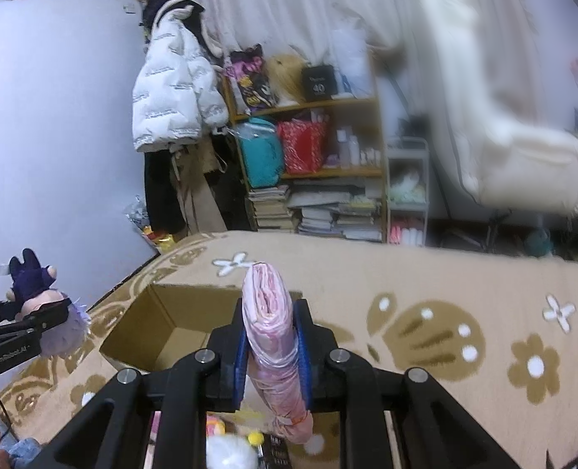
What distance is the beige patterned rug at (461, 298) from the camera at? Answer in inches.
14.7 inches
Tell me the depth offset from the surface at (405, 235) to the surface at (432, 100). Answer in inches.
-17.3 inches
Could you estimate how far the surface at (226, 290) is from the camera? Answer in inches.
12.8 inches
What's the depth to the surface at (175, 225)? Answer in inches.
49.6 inches
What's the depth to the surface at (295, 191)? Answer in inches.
51.1 inches
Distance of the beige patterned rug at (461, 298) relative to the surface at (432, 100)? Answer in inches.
28.4 inches
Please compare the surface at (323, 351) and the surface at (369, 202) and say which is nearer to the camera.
the surface at (323, 351)
